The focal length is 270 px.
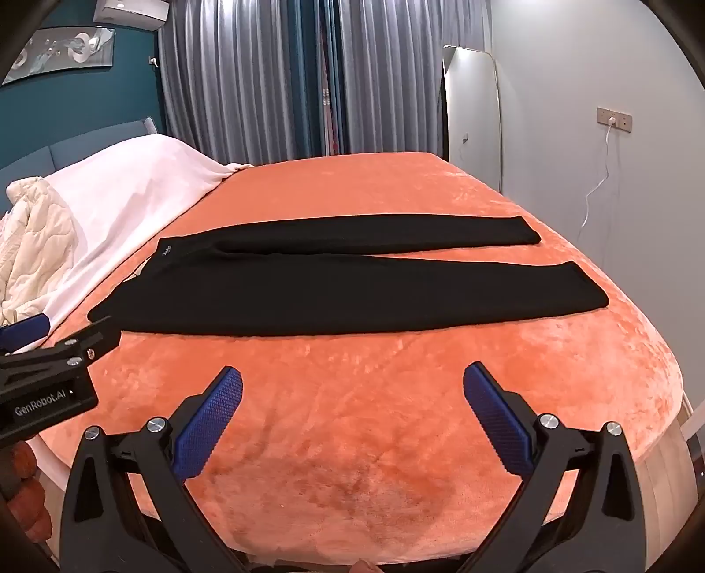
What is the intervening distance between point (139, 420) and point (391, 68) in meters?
2.366

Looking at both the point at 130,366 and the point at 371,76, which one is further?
the point at 371,76

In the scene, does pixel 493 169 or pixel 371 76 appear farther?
pixel 493 169

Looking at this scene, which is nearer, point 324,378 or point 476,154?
point 324,378

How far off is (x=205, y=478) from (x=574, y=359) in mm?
411

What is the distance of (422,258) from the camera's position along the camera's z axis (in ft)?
1.489

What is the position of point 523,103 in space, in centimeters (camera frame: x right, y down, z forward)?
(125.7, -135.9, 136.3)

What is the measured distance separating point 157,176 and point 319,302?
93.7cm

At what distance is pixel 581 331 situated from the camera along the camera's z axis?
269mm

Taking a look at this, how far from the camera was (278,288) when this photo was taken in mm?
402

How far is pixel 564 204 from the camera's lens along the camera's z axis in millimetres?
1271

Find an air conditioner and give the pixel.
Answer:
(131, 9)

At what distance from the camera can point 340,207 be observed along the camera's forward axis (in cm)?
70.7

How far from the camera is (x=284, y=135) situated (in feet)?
6.337

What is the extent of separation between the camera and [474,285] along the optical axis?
14.21 inches

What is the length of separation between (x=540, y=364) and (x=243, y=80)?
2.531 metres

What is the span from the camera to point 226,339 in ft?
1.086

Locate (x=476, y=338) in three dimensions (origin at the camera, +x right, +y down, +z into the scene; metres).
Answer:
(0.145, 0.058, 0.293)
